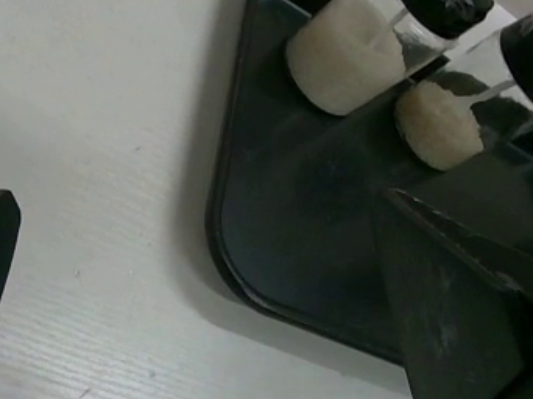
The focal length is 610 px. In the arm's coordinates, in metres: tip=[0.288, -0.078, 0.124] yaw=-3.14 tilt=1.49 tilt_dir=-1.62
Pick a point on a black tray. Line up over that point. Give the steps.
Black tray: at (301, 173)
Where the gripper would land: (31, 319)
Gap right in the image ≈ 0.137 m
Gap up in the image ≈ 0.105 m
Image right, in the arm's axes = (cos(yaw), sin(yaw)) = (cos(-3.14), sin(-3.14)) = (-1.000, -0.002)
Image up, in the arm's axes = (-sin(yaw), cos(yaw)) = (0.002, -1.000)
Move = gap right × image right + gap up × image up = 0.137 × (-1.000, -0.002) + 0.105 × (0.002, -1.000) = (-0.137, -0.105) m
Goal = tip + move = (0.288, -0.078) + (-0.137, -0.105) = (0.151, -0.183) m
Distance to move = √((-0.137)² + (-0.105)²) = 0.173 m
Lined up before the move (within 0.02 m)? 0.173 ≥ 0.02, so no
